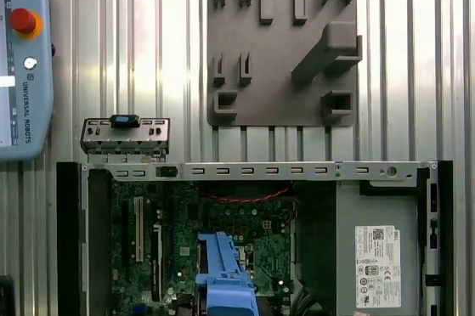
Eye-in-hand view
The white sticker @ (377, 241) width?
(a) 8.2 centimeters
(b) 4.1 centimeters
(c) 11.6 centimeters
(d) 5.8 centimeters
(b)
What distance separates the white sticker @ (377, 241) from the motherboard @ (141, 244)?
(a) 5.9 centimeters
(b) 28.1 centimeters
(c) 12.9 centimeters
(b)
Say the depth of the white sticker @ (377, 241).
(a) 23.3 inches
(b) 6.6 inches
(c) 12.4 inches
(c)
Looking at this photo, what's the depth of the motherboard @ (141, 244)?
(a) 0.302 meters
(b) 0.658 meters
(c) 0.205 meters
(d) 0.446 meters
(d)
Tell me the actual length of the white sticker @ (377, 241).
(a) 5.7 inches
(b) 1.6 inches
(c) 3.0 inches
(c)
